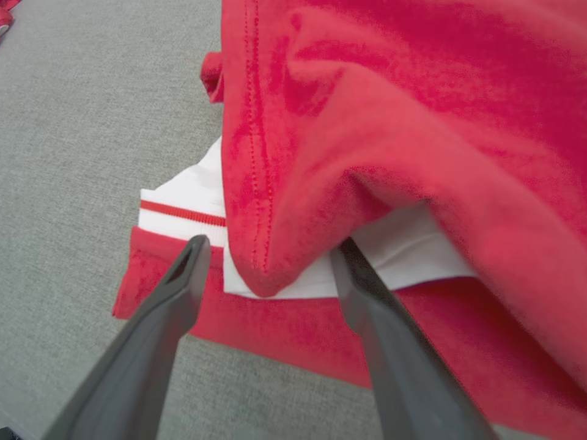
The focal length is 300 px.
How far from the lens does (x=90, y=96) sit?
0.641 feet

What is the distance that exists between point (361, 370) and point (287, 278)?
4.4 centimetres

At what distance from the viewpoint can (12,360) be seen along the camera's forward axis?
137 mm

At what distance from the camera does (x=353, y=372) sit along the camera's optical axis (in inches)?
4.25

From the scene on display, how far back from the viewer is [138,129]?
17.2 cm

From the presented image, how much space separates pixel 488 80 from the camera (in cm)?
10.6

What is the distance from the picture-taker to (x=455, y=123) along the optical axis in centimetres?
10.8

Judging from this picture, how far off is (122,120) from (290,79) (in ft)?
0.407

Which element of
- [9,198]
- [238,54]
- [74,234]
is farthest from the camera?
[9,198]

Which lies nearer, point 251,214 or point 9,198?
point 251,214

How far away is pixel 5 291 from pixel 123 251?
3.27 inches

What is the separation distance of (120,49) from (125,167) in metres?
0.120

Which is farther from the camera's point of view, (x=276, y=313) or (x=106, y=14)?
(x=106, y=14)

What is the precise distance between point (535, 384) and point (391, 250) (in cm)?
6.0

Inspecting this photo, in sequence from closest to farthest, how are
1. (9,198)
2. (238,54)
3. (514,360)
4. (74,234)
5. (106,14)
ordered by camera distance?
(514,360) < (238,54) < (74,234) < (9,198) < (106,14)

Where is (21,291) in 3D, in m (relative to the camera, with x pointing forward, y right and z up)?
(0.148, -0.150, -0.040)

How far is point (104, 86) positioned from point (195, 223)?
0.514ft

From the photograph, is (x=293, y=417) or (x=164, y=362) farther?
(x=293, y=417)

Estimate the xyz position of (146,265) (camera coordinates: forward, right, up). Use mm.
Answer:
(120, -61, -19)

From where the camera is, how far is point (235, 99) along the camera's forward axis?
117 millimetres

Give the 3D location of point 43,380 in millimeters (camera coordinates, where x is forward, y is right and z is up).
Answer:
(131, -121, -78)

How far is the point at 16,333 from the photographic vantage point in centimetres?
14.1

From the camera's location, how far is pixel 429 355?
6.8 cm
